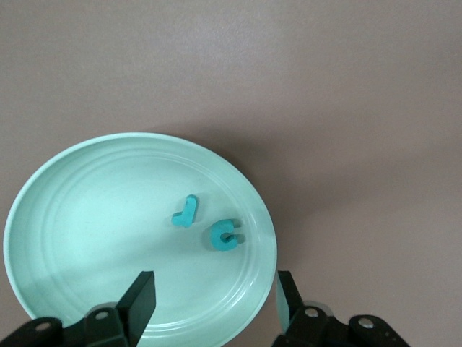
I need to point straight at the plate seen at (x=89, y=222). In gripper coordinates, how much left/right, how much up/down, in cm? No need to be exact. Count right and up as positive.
[-10, 2]
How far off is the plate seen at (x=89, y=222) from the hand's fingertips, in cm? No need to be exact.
12
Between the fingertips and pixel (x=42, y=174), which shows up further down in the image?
the fingertips
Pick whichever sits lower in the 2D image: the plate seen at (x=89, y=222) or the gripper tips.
the gripper tips
